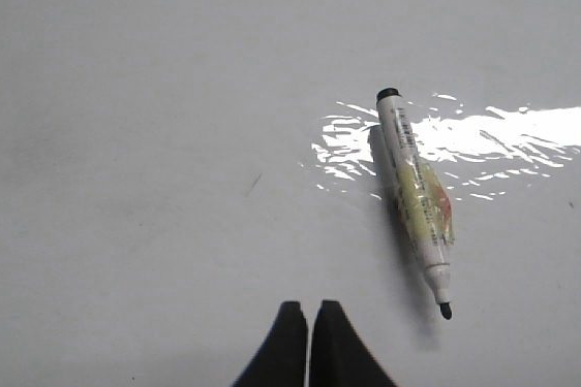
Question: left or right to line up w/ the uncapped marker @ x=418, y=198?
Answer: right

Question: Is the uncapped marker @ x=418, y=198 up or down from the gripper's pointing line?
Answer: down

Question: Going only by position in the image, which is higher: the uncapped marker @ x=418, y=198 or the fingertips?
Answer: the uncapped marker @ x=418, y=198

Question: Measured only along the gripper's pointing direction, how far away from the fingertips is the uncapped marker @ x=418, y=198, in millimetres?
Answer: 148 mm

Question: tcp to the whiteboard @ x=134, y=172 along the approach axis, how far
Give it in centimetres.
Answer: 18.7 cm

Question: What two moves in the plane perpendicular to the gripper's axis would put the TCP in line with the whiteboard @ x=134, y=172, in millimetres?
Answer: left 99 mm and down 22 mm

